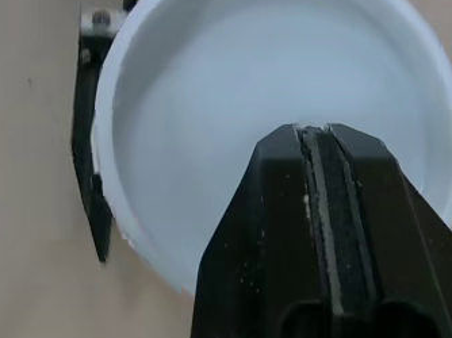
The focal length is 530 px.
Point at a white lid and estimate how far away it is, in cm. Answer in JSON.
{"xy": [280, 102], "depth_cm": 10.7}
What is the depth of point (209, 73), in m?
0.10
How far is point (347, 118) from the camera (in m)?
0.11
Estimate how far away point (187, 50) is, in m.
0.10
